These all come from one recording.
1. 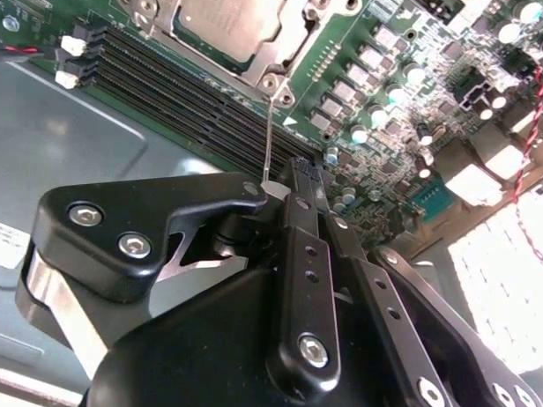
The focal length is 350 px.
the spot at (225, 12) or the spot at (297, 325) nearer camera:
The spot at (297, 325)
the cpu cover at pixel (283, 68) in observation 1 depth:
17.9 centimetres
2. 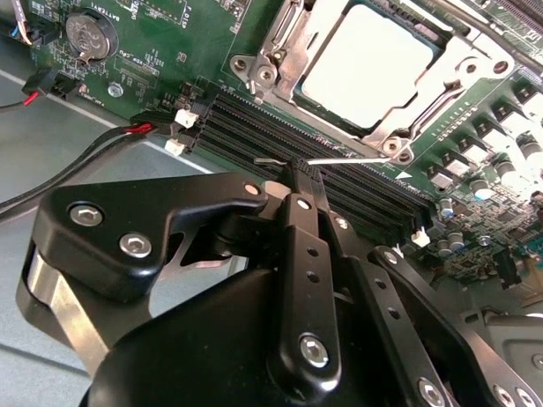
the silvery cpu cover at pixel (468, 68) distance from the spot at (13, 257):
19.3 centimetres
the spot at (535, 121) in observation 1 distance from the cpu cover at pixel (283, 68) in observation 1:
11.7 centimetres
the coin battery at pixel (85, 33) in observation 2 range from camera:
15.4 centimetres
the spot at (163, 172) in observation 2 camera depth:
18.9 centimetres
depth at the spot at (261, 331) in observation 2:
7.1 centimetres
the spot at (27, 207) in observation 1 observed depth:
14.5 centimetres
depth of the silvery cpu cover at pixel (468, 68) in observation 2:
13.9 centimetres
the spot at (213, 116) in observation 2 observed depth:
17.6 centimetres
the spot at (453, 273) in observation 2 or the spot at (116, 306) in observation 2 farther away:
The spot at (453, 273) in observation 2
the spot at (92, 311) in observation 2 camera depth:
6.6 centimetres
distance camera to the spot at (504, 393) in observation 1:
8.0 centimetres
